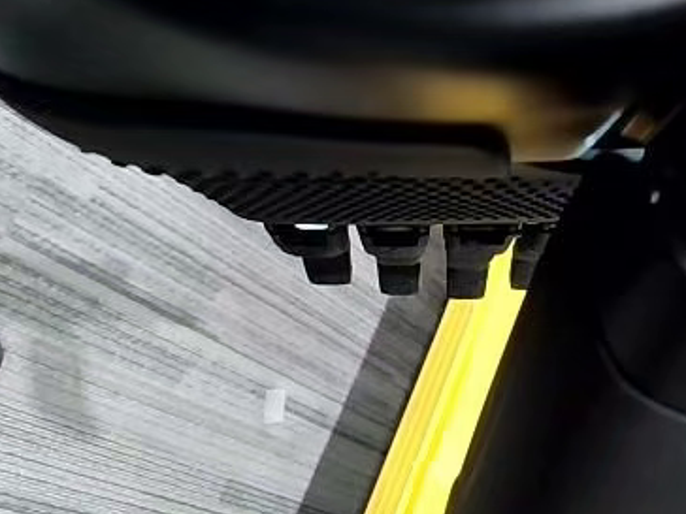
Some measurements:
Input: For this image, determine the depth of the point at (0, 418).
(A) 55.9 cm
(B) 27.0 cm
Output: A
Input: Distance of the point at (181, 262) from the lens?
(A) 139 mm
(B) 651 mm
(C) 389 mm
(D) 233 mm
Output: B
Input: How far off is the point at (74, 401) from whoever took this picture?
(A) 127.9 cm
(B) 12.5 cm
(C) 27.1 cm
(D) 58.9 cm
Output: D
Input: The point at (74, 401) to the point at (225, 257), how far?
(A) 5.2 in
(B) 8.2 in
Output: B
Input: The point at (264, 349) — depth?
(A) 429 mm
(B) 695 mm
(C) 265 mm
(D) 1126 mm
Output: B
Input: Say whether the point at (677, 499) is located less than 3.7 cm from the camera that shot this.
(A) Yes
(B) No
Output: B
